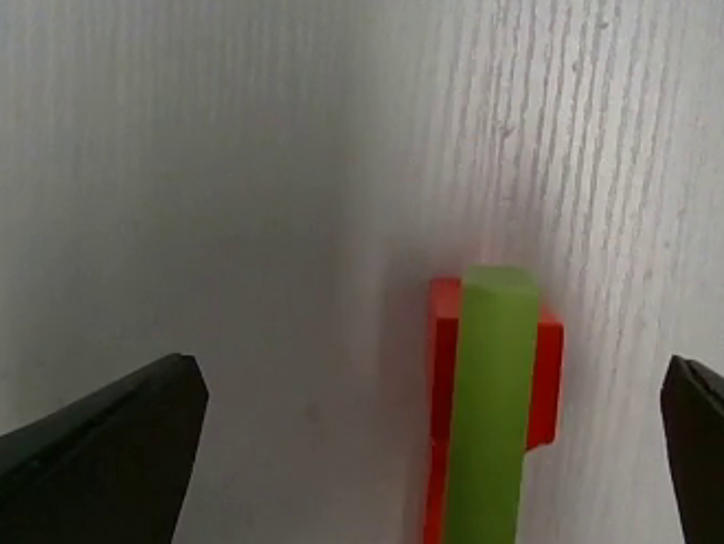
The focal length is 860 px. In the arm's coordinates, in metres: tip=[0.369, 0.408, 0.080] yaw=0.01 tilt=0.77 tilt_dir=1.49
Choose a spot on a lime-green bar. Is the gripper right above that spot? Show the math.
Lime-green bar: at (494, 413)
Going straight down, the gripper lands at: (427, 358)
Error right in the image: about 0.010 m
Error up in the image: about -0.004 m
Image right, in the arm's axes = (cos(yaw), sin(yaw)) = (cos(0.01), sin(0.01)) = (1.000, 0.010)
Image up, in the arm's axes = (-sin(yaw), cos(yaw)) = (-0.010, 1.000)
Move = error right * image right + error up * image up = 0.010 * (1.000, 0.010) + (-0.004) * (-0.010, 1.000) = (0.010, -0.004) m
New position = tip + move = (0.369, 0.408) + (0.010, -0.004) = (0.379, 0.404) m
Length of the move = sqrt(0.010^2 + (-0.004)^2) = 0.011 m
Lined up (within 0.02 m)? 0.011 < 0.02, so yes
